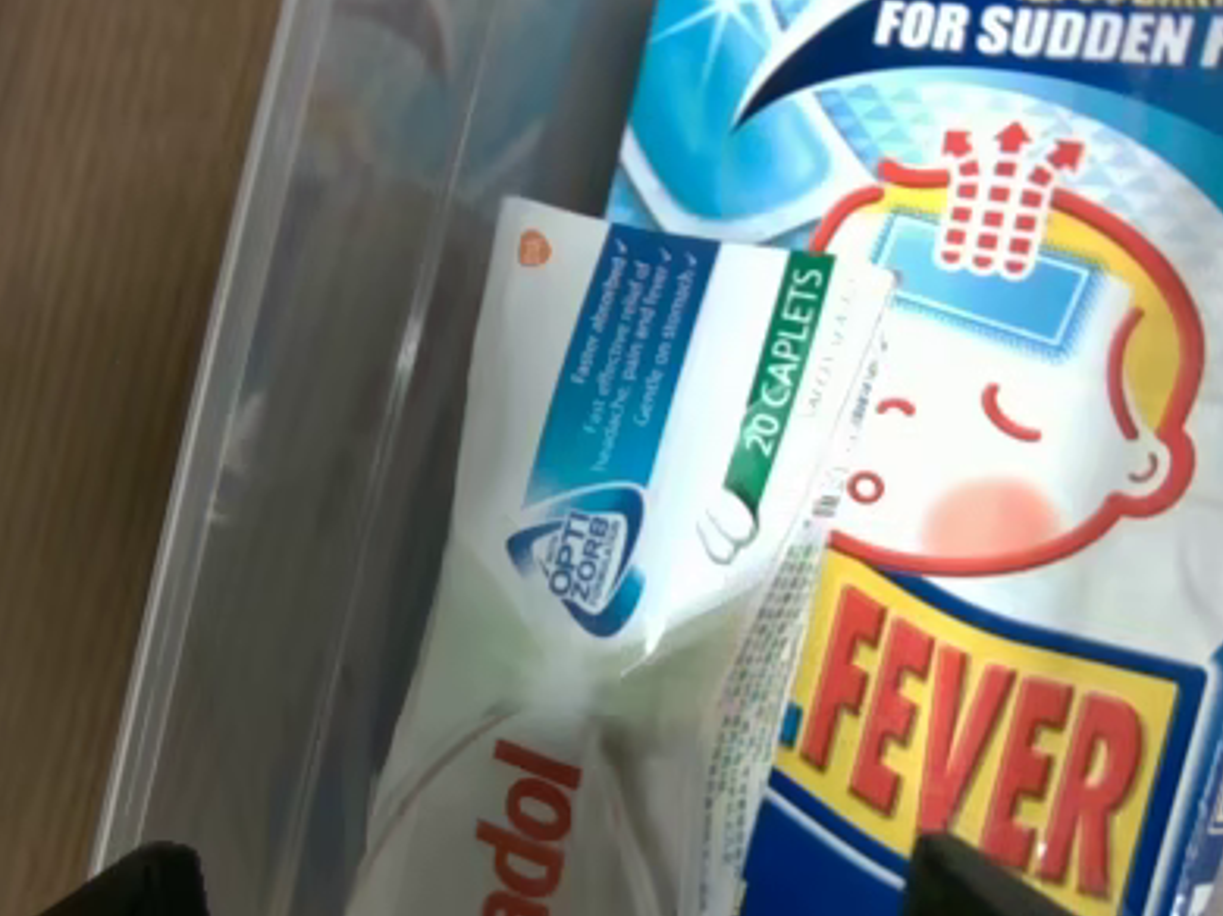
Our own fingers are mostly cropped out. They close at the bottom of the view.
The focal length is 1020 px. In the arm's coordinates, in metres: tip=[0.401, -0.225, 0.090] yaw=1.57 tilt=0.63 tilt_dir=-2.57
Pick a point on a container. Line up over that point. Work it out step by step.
Container: at (293, 679)
Going straight down, the gripper lands at: (607, 824)
Offset right in the image ≈ -0.090 m
Offset up in the image ≈ 0.009 m
Image right, in the arm's axes = (cos(yaw), sin(yaw)) = (cos(1.57), sin(1.57)) = (0.001, 1.000)
Image up, in the arm's axes = (-sin(yaw), cos(yaw)) = (-1.000, 0.001)
Move = offset right × image right + offset up × image up = -0.090 × (0.001, 1.000) + 0.009 × (-1.000, 0.001) = (-0.009, -0.090) m
Target = tip + move = (0.401, -0.225) + (-0.009, -0.090) = (0.392, -0.315) m
Distance to move = √((-0.009)² + (-0.090)²) = 0.090 m
Lined up already (within 0.02 m)? 0.090 ≥ 0.02, so no
